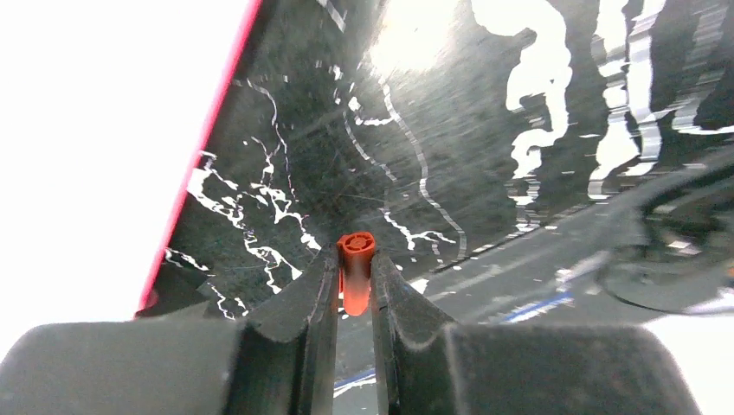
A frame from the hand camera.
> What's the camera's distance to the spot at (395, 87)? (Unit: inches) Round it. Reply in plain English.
The spot at (395, 87) appears at a camera distance of 6 in.
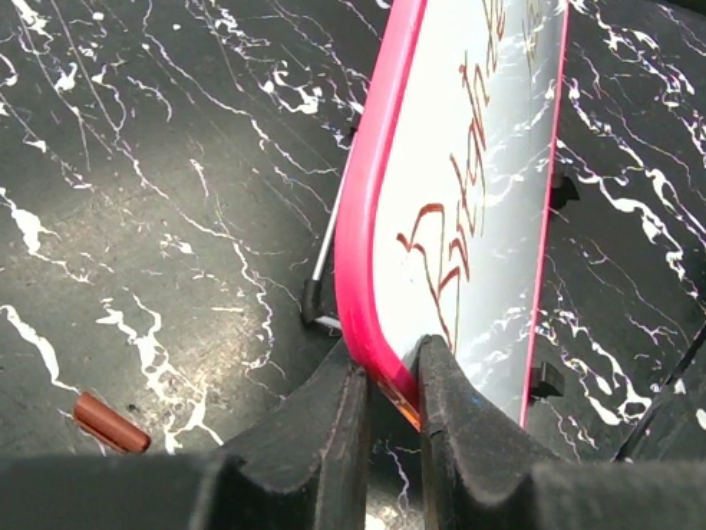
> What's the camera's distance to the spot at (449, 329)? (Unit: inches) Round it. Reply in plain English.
The spot at (449, 329) appears at a camera distance of 7 in.
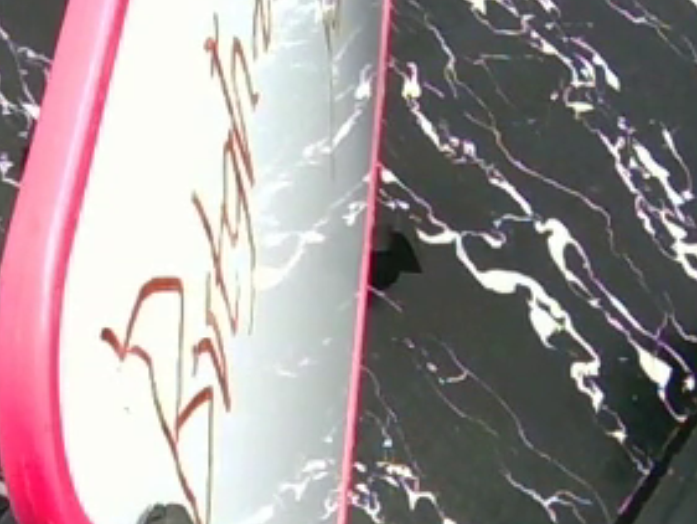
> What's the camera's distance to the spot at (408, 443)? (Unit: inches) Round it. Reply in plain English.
The spot at (408, 443) appears at a camera distance of 18 in.
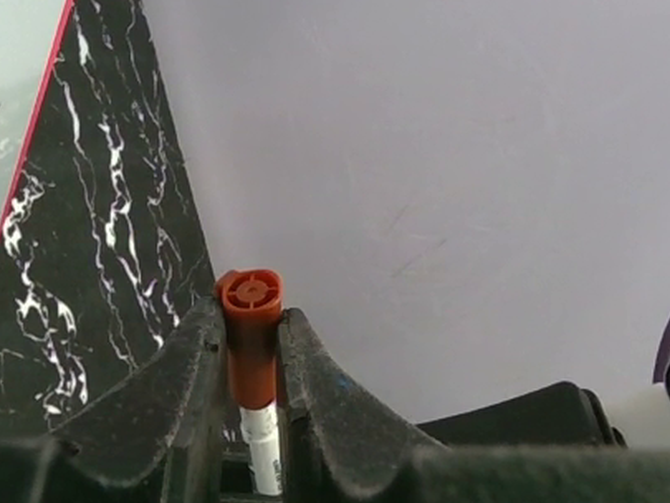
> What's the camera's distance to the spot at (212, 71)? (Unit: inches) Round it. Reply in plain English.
The spot at (212, 71) appears at a camera distance of 28 in.
